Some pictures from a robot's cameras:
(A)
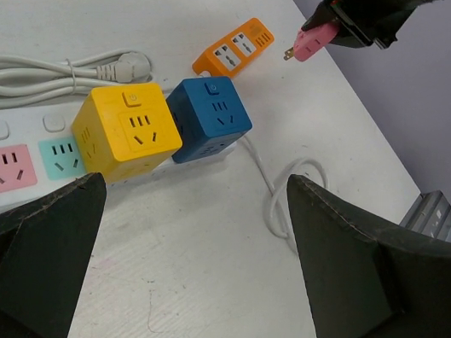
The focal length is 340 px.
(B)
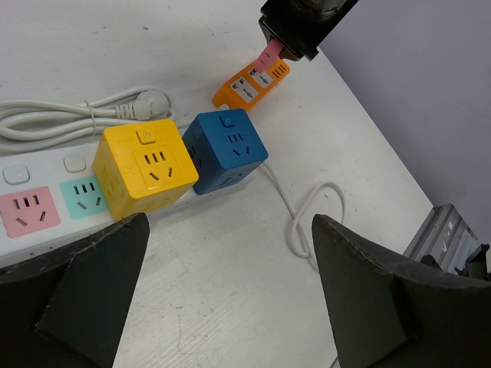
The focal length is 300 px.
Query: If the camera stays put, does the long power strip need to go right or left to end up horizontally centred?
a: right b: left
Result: a
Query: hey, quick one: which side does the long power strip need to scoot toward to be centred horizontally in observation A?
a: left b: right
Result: b
